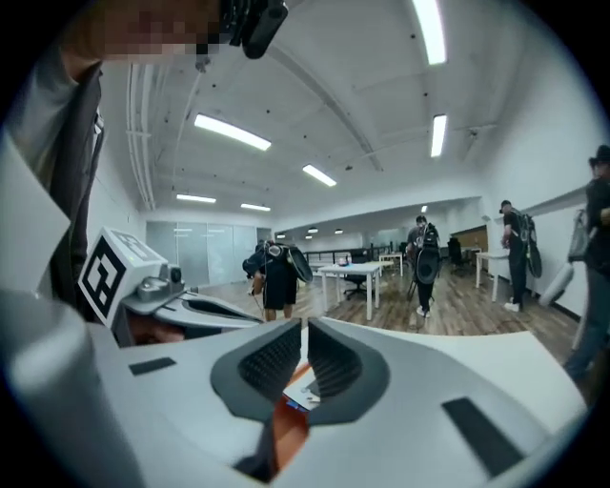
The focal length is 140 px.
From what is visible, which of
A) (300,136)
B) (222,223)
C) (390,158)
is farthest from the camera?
(222,223)

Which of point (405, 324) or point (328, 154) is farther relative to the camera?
point (328, 154)

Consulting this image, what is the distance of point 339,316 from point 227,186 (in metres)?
5.202

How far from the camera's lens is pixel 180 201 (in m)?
3.985

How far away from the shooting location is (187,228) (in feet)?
13.500

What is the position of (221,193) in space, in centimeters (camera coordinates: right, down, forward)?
(-326.3, -207.0, 481.0)

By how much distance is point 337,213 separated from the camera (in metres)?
4.815

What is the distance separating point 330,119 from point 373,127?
0.878m

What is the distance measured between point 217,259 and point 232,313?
5.633 metres

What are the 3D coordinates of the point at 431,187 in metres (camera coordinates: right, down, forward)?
(3.278, -1.591, 2.939)

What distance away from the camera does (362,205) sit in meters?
4.280

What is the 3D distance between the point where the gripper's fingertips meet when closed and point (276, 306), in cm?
169.4

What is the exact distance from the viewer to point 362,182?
4160 mm

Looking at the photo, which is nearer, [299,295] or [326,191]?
[299,295]

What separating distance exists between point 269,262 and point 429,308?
2.335 m

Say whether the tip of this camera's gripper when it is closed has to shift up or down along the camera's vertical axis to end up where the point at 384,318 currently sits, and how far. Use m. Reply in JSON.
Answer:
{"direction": "down", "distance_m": 0.964}

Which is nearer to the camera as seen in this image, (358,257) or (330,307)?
(330,307)

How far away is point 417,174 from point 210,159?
5.560m

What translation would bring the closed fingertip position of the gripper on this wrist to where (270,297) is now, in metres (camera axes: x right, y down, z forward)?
(-0.430, 0.543, 1.506)

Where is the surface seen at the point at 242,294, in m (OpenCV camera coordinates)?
(-1.681, 1.240, 3.449)

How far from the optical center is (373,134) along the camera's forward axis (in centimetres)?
245.4

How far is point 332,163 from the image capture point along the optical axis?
12.319 feet

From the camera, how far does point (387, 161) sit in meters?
3.316

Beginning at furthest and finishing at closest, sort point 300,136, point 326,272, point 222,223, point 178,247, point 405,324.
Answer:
point 222,223 → point 178,247 → point 300,136 → point 326,272 → point 405,324

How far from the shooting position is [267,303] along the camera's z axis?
1.616 meters

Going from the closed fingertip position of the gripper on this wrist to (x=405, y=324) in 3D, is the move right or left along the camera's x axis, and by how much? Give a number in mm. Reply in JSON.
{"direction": "right", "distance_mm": 1278}

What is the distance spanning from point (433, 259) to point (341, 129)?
2977 millimetres
